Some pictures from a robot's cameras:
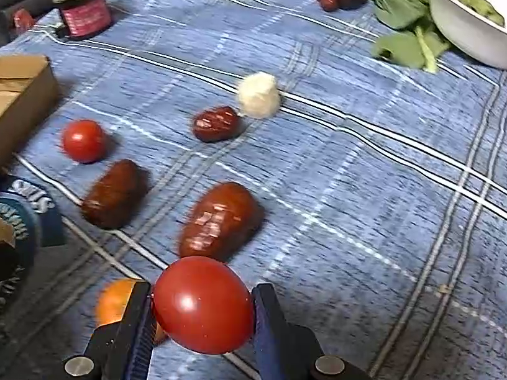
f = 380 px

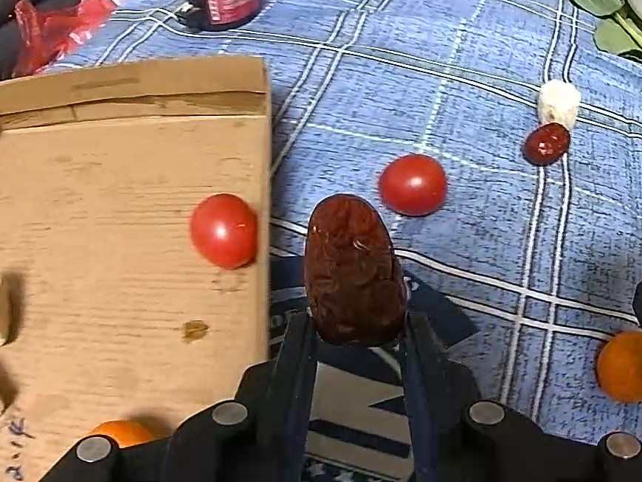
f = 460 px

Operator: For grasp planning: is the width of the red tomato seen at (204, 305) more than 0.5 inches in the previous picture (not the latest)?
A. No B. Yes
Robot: B
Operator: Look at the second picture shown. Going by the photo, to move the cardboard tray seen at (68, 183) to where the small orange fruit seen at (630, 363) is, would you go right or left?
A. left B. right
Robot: B
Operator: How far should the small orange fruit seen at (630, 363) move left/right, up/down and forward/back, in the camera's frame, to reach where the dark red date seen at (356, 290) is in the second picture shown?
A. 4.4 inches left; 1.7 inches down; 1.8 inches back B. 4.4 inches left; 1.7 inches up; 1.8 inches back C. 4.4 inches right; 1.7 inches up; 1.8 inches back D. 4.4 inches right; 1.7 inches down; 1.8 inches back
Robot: B
